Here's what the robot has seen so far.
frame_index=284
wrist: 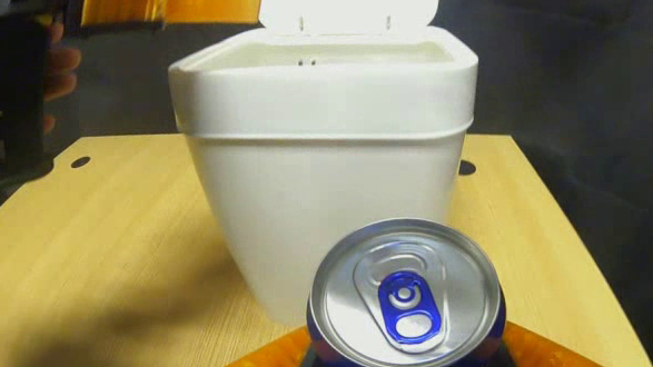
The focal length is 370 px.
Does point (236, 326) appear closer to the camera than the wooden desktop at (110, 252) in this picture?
Yes
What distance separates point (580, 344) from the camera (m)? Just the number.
0.243
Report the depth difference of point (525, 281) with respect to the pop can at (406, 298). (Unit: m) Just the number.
0.234
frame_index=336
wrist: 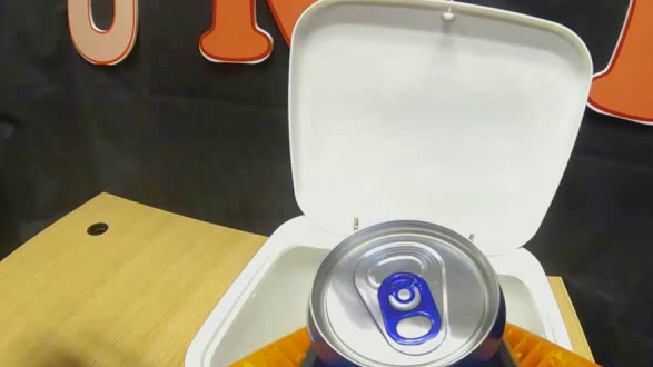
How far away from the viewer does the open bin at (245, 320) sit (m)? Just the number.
0.181
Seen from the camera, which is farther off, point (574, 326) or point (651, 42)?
point (574, 326)
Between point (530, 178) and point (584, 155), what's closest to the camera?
point (530, 178)
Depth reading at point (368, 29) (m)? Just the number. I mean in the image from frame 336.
0.178
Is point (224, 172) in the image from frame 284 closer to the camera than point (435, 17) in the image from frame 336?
No
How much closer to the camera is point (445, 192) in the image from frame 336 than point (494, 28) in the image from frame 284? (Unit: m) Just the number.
0.239
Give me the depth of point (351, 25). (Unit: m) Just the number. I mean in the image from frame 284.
0.309
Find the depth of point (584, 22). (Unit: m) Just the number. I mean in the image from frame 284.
0.401
